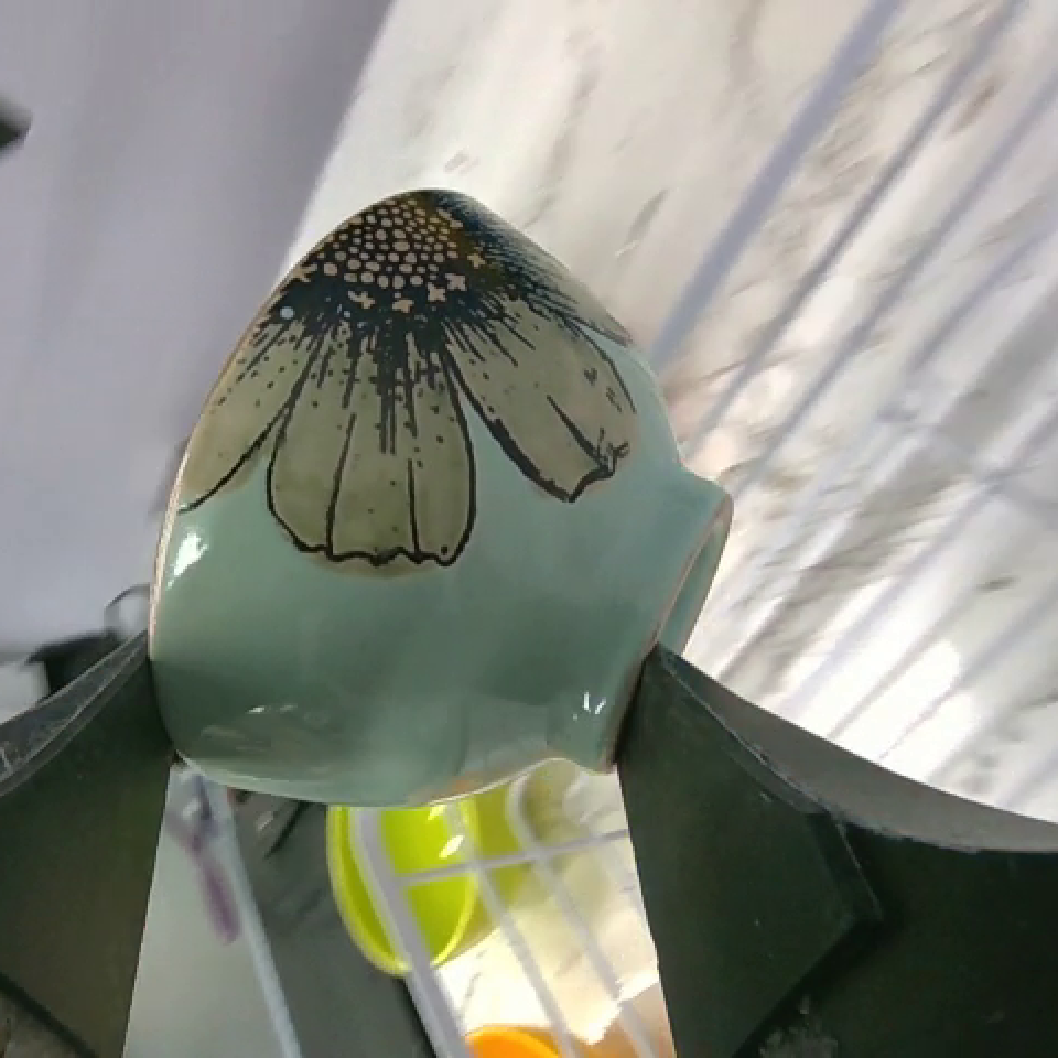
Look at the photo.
Could you check which is nearer to the camera, the pale grey-green flower-painted bowl or the dish rack? -> The pale grey-green flower-painted bowl is the nearer one.
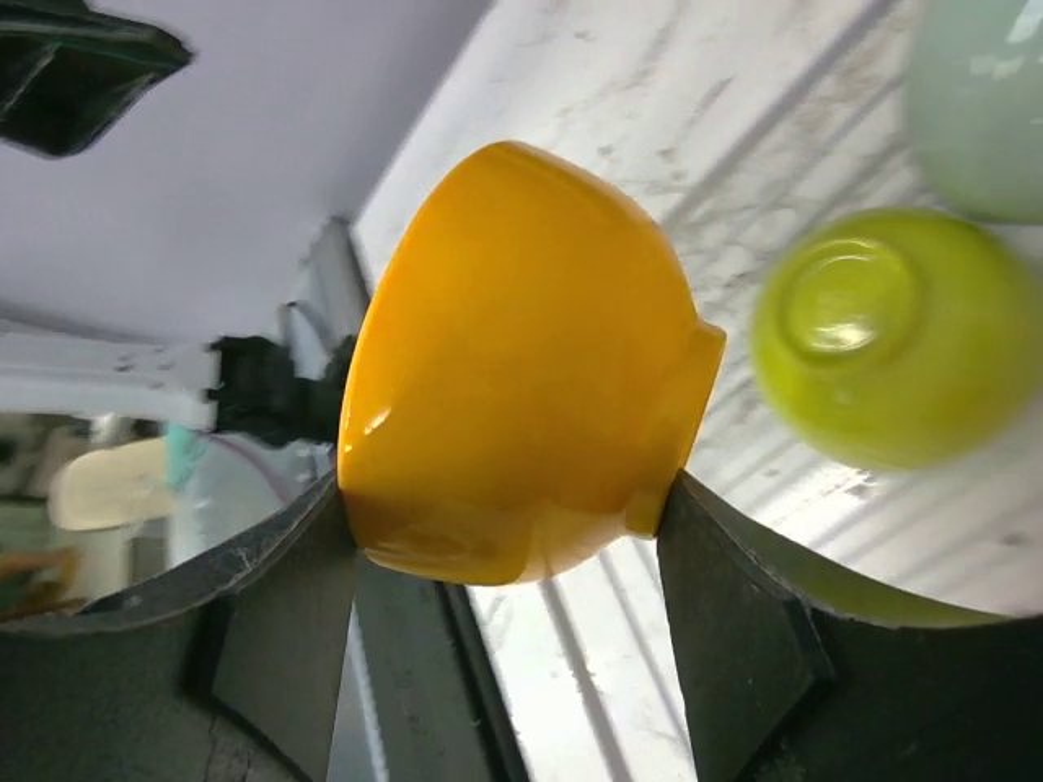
Could you check which is nearer to the camera, the orange bowl near x=538, y=359 or the lime green bowl near x=897, y=338? -> The orange bowl is the nearer one.
